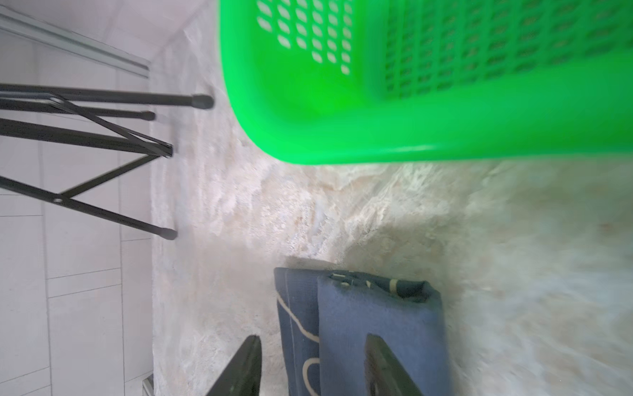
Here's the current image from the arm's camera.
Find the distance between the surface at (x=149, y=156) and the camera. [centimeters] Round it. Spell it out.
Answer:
forty-three centimetres
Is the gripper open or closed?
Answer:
It is open.
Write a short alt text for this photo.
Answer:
A folded dark blue-grey cloth lies on a mottled surface near a bright green plastic basket.
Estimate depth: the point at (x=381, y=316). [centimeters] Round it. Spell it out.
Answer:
fifteen centimetres
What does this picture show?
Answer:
A gripper's two dark fingers are at a folded blue-grey cloth with light line patterns, with a green perforated plastic basket above it and black metal legs against a light tiled area to the left.
